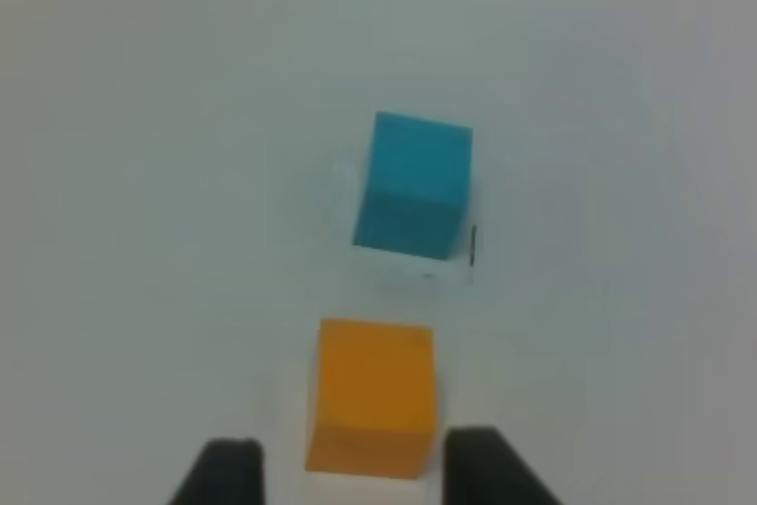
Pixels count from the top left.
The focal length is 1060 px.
Operator: For alignment with the blue cube at pixel (414,188), would you move the gripper left or right?
(A) left
(B) right
Robot: (B) right
Operator: Does the TCP fall short of the blue cube at pixel (414,188) after 450 mm along its heading?
(A) No
(B) Yes
Robot: (A) No
Operator: Is 100 mm more than the distance from the fingertips to the orange cube at pixel (374,398)?
(A) No
(B) Yes
Robot: (A) No
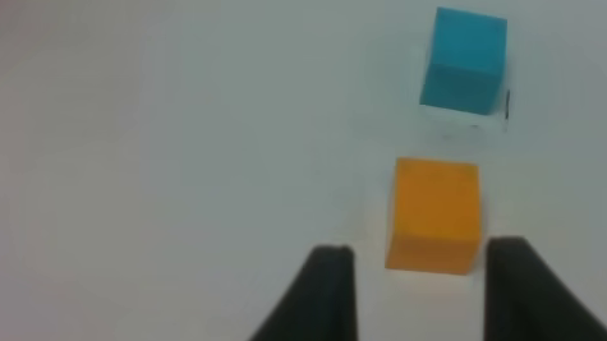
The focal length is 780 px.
Operator: For alignment with the orange cube at pixel (435,216), would you move the gripper left or right?
(A) right
(B) left
Robot: (A) right
Operator: Does the TCP fall short of the orange cube at pixel (435,216) after 80 mm along its heading?
(A) Yes
(B) No
Robot: (A) Yes
Operator: Is 130 mm more than the distance from the fingertips to the blue cube at pixel (464,63)?
(A) No
(B) Yes
Robot: (A) No
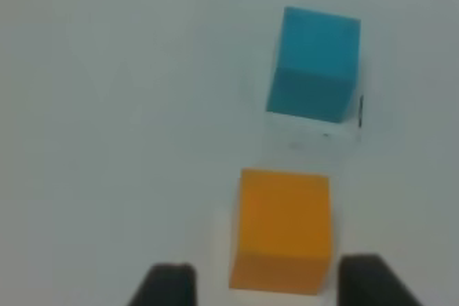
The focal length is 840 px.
Operator: For alignment with the orange cube at pixel (281,230), would you move the gripper left or right?
(A) left
(B) right
Robot: (B) right
Operator: Does the TCP fall short of the orange cube at pixel (281,230) after 100 mm along its heading?
(A) No
(B) Yes
Robot: (B) Yes
Operator: Is 200 mm more than the distance from the fingertips to the blue cube at pixel (317,65)?
(A) No
(B) Yes
Robot: (A) No
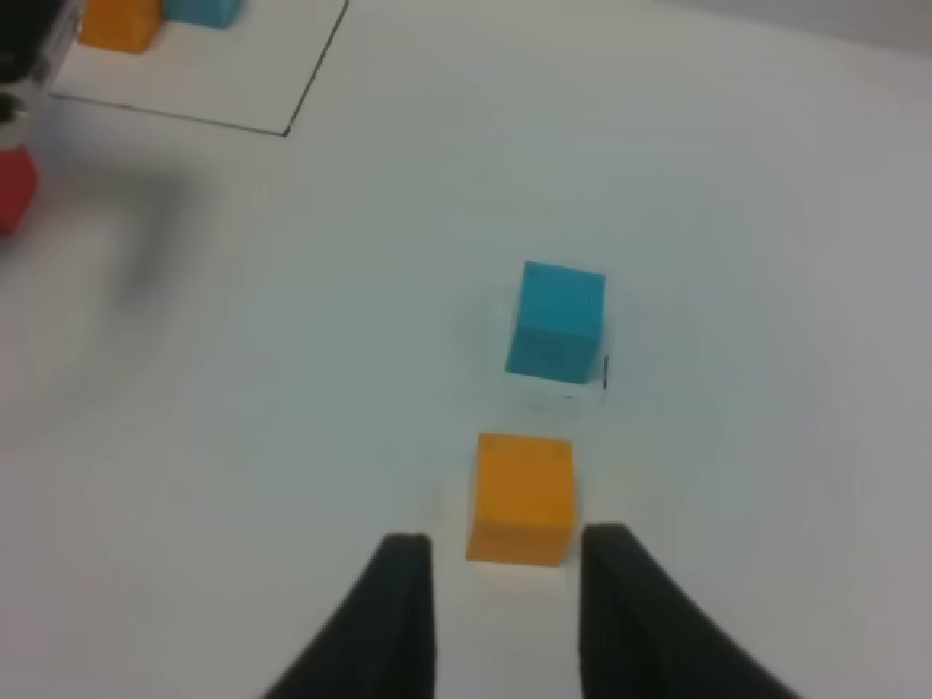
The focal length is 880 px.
Operator: For alignment with the loose light blue cube at pixel (557,322), would you move the gripper left or right?
(A) left
(B) right
Robot: (B) right
Operator: Does the TCP fall short of the loose orange cube at pixel (523,500) after 400 mm along its heading?
(A) Yes
(B) No
Robot: (B) No
